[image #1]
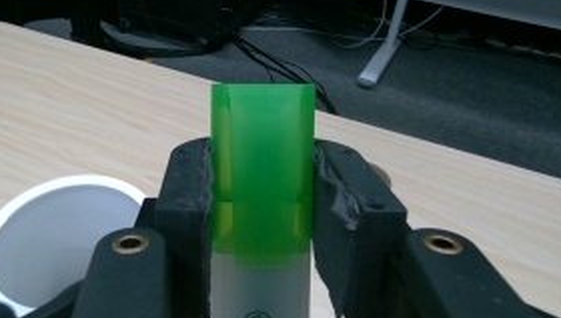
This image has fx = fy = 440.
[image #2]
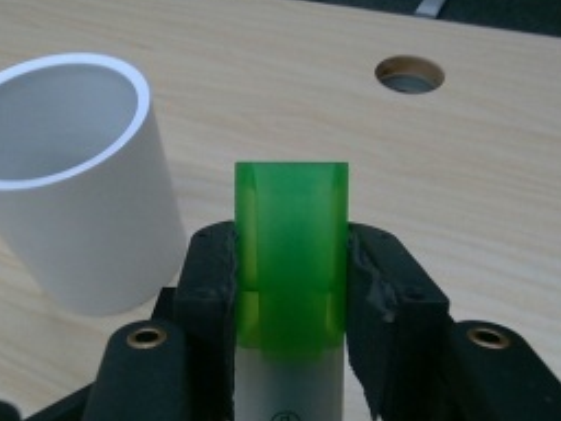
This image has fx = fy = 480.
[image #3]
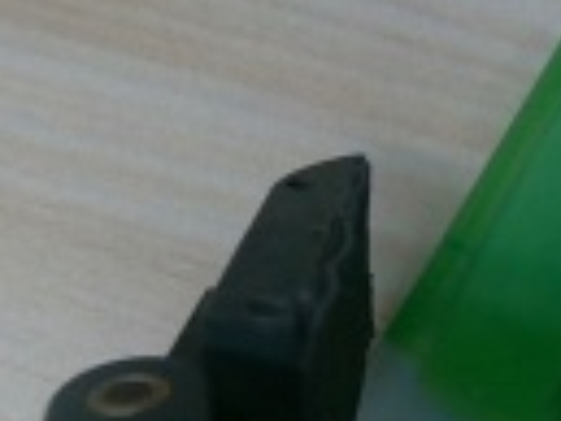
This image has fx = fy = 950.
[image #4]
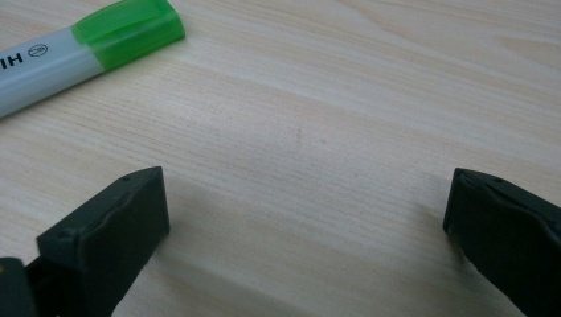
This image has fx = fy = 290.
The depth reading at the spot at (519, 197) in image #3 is 4 in.
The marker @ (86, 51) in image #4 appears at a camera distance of 5 in.
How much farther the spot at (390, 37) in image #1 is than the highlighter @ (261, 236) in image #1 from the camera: 74 in.
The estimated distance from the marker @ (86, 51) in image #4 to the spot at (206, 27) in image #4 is 2 in.
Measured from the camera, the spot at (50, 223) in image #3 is 5 in away.
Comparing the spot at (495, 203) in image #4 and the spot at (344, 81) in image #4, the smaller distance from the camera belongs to the spot at (495, 203) in image #4.
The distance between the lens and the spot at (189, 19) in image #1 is 71 in.
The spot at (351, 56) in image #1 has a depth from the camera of 78 in.
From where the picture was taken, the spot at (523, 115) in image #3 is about 4 in away.
